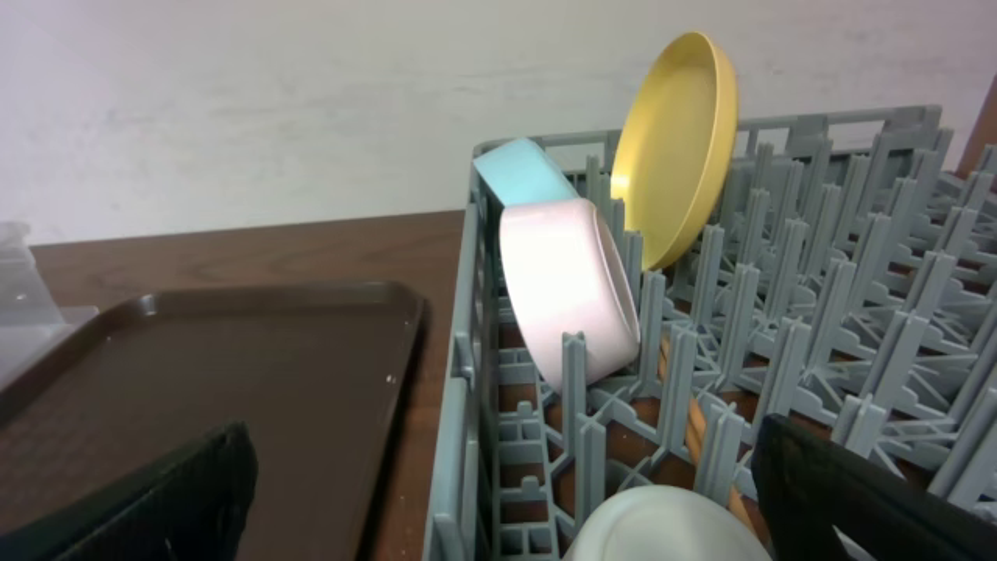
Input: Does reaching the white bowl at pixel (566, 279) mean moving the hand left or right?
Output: Right, judging by the image.
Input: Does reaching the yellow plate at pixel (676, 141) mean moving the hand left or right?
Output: Right, judging by the image.
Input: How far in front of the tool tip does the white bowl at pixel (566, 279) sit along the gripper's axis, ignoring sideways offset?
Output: Looks like 16.2 cm.
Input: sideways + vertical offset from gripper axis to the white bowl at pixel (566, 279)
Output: It's 3.6 cm right and 3.6 cm down.
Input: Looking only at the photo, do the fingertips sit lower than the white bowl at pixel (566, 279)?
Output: Yes.
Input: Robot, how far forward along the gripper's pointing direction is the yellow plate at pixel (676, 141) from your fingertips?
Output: The yellow plate at pixel (676, 141): 33.9 cm.
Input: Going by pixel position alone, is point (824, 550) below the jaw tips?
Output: Yes.
